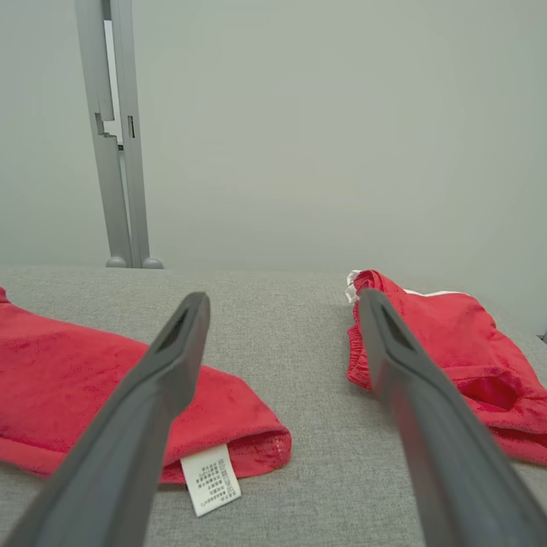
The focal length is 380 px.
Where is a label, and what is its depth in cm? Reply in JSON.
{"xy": [207, 469], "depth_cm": 20.6}
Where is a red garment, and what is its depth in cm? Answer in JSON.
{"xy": [539, 428], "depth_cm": 23.5}
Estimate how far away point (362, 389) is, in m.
0.285
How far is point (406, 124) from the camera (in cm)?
65.6
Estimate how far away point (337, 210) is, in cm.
72.1
